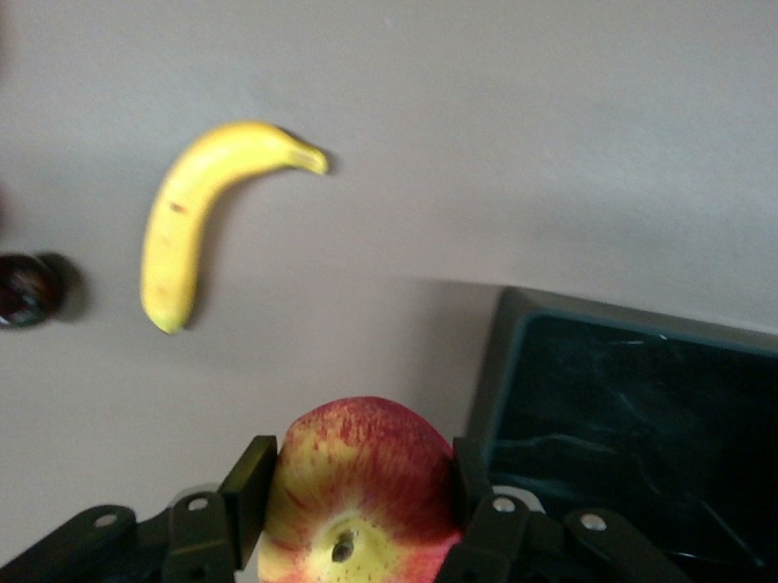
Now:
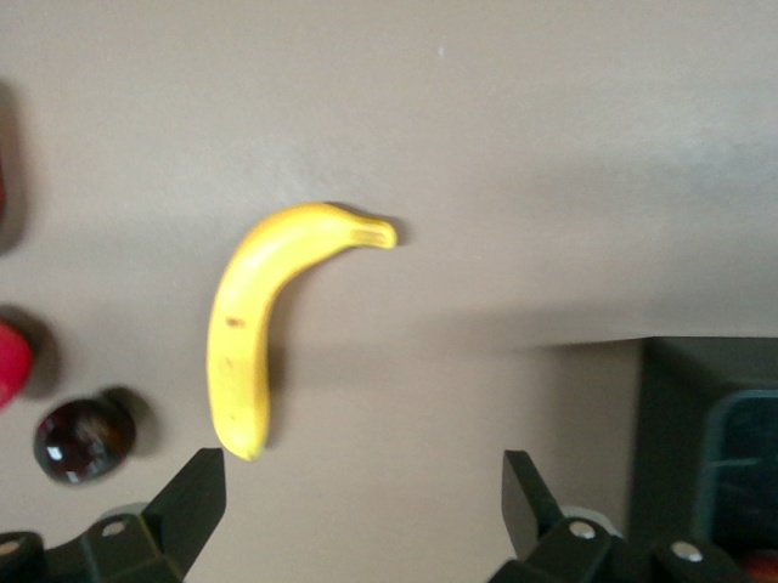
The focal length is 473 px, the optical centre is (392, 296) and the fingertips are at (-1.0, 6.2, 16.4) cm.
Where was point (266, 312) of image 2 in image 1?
[207, 206]
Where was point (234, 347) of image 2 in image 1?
[173, 230]
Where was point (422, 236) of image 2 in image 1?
[348, 170]
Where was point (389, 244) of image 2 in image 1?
[319, 170]
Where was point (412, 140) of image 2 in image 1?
[354, 90]
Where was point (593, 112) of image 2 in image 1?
[497, 99]
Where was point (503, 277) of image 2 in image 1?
[407, 217]
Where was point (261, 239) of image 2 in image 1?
[213, 144]
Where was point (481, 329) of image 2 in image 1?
[383, 256]
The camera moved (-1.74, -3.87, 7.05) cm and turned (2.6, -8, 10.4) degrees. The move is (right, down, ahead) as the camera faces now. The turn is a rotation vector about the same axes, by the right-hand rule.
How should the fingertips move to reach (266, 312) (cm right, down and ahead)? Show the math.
In image 1: (207, 206)
Lens distortion: small
Without the rotation = (207, 206) rotated by (-2.6, 8, -10.4) degrees = (270, 259)
Shift in y = 259 - 312 = -53 px
Pixels from centre = 259 - 296 = -37 px
Depth = (focal length · move down - pixels from centre · move ahead) / shift = (473 · (-3.87) - (-37) · 7.05) / (-53) = (-1830.51 - (-260.85)) / (-53) = -1569.66 / (-53) = 29.6 cm
Right of the camera = (x - centre x) · depth / focal length = (266 - 392) · 29.6 / 473 = -7.9 cm
Down from the camera = (y - centre y) · depth / focal length = (312 - 296) · 29.6 / 473 = 1.0 cm
Offset = (right, down, depth) - fingertips = (-7.9, 1.0, 29.6) - (-1.0, 6.2, 16.4) = (-6.9, -5.2, 13.2) cm
Between the fingers? no
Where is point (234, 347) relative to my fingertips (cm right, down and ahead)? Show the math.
In image 1: (173, 230)
Lens distortion: small
Without the rotation = (173, 230) rotated by (-2.6, 8, -10.4) degrees = (243, 287)
Shift in y = 287 - 347 = -60 px
Pixels from centre = 287 - 296 = -9 px
Depth = (focal length · move down - pixels from centre · move ahead) / shift = (473 · (-3.87) - (-9) · 7.05) / (-60) = (-1830.51 - (-63.45)) / (-60) = -1767.06 / (-60) = 29.5 cm
Right of the camera = (x - centre x) · depth / focal length = (234 - 392) · 29.5 / 473 = -9.9 cm
Down from the camera = (y - centre y) · depth / focal length = (347 - 296) · 29.5 / 473 = 3.2 cm
Offset = (right, down, depth) - fingertips = (-9.9, 3.2, 29.5) - (-1.0, 6.2, 16.4) = (-8.9, -3.0, 13.1) cm
Between the fingers? no
